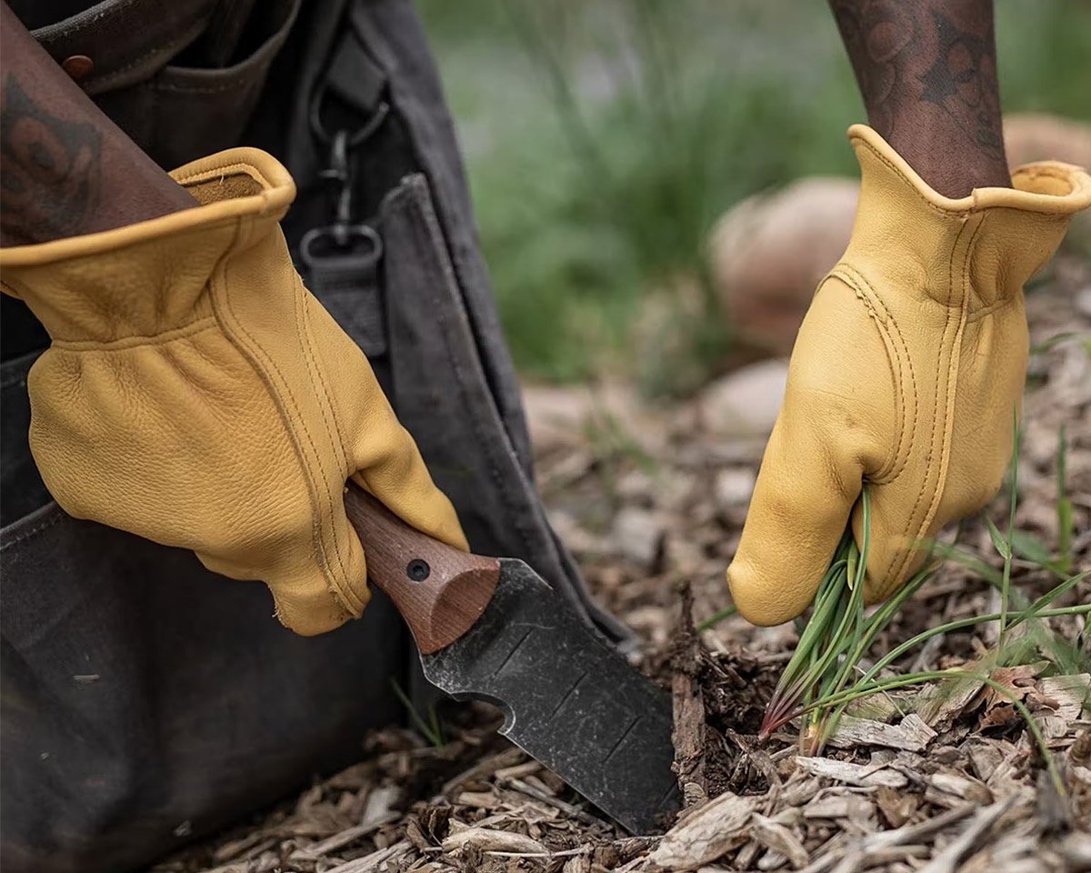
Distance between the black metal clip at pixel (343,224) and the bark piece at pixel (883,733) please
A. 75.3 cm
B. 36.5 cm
B.
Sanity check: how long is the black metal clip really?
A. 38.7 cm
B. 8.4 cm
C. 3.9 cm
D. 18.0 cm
B.
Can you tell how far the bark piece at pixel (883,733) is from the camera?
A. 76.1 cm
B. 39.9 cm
A.
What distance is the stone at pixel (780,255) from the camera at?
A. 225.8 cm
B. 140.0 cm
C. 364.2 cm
B.
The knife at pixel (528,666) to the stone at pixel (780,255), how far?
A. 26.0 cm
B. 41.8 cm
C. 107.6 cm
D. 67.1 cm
D.
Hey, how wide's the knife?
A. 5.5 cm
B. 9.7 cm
A.
